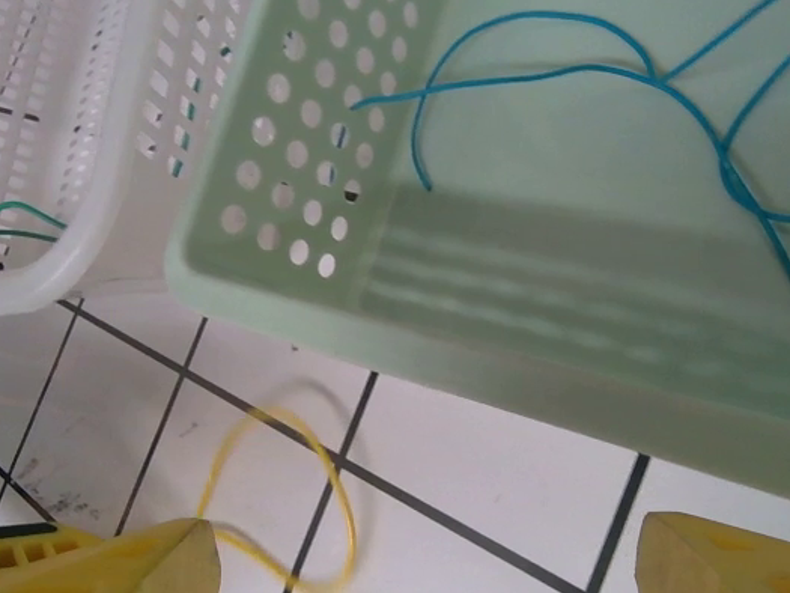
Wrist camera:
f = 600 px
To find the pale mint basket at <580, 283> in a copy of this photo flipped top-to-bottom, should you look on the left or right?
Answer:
right
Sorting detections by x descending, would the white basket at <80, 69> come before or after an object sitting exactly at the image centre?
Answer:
after
